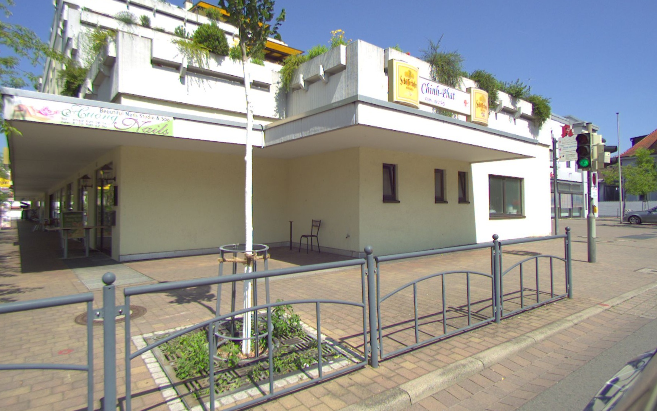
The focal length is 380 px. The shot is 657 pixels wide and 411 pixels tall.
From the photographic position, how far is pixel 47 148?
9.06 m

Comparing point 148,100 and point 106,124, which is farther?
point 148,100

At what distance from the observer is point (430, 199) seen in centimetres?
1129

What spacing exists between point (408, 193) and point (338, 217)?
2.15m

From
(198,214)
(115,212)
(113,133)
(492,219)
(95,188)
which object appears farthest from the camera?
(492,219)

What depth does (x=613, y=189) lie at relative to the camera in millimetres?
54877

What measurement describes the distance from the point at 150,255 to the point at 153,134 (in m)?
3.24

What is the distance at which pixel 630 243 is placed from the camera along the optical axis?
13491 millimetres

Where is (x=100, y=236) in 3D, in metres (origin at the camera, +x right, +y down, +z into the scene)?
(-6.58, 0.86, 10.75)

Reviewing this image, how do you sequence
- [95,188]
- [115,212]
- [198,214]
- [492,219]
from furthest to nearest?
[492,219]
[95,188]
[198,214]
[115,212]

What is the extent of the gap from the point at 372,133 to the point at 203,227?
5.18m

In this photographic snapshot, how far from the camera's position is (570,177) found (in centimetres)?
3645

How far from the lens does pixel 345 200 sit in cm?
982

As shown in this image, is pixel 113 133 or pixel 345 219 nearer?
pixel 113 133

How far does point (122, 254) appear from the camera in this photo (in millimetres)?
8727

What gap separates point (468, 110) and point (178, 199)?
292 inches

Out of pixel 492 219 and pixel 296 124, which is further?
pixel 492 219

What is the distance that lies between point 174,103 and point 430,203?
758 cm

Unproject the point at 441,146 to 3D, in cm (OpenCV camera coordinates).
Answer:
(289, -145, 978)

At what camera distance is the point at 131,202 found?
8.84m

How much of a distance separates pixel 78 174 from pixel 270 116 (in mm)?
8543

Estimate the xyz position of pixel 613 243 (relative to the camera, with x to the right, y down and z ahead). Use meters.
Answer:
(9.69, 1.25, 13.32)

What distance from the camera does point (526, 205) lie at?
50.9 feet
